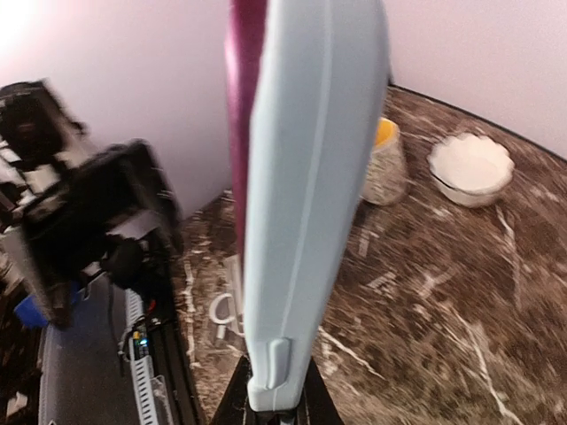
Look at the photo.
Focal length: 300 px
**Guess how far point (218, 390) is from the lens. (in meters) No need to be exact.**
Roughly 0.38 meters.

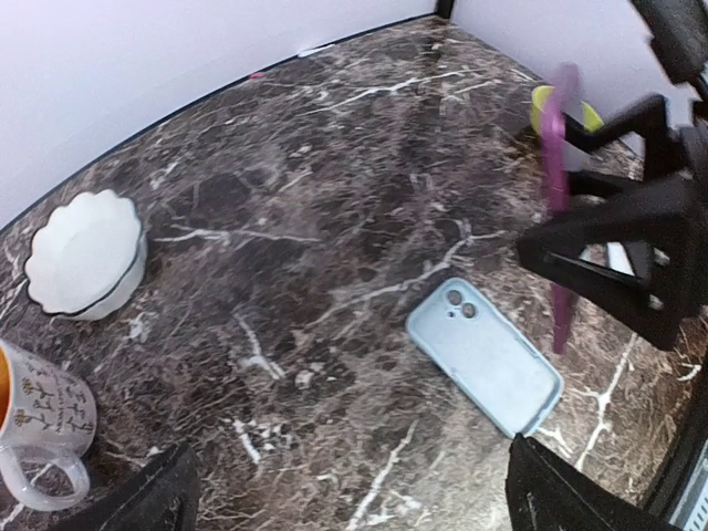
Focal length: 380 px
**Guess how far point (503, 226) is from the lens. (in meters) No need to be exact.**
Roughly 0.39 meters.

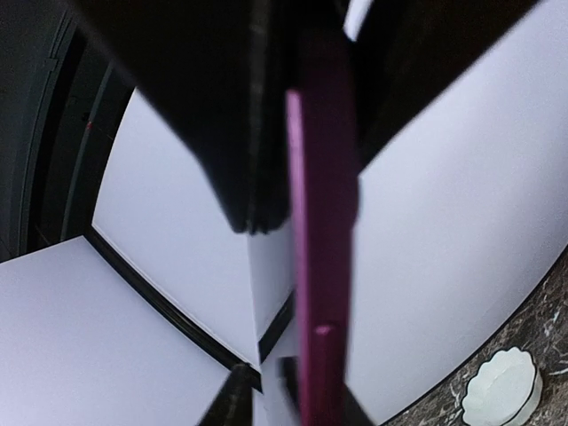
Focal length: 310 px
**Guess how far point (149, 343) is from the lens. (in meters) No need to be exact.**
Roughly 0.62 meters.

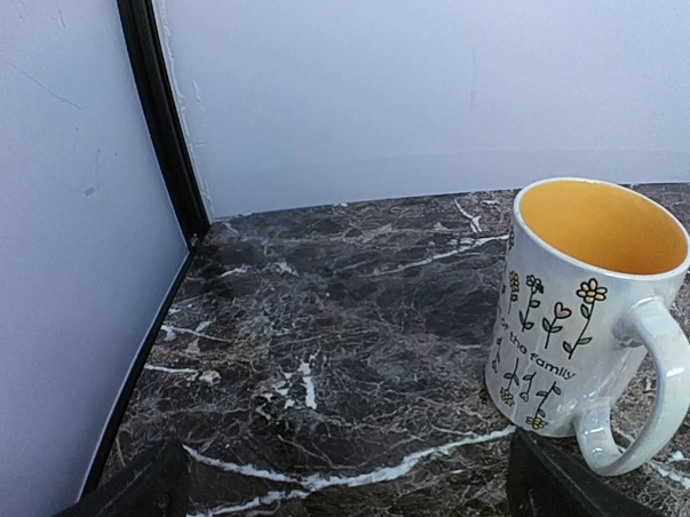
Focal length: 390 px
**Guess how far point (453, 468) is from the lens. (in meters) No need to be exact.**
Roughly 0.18 meters.

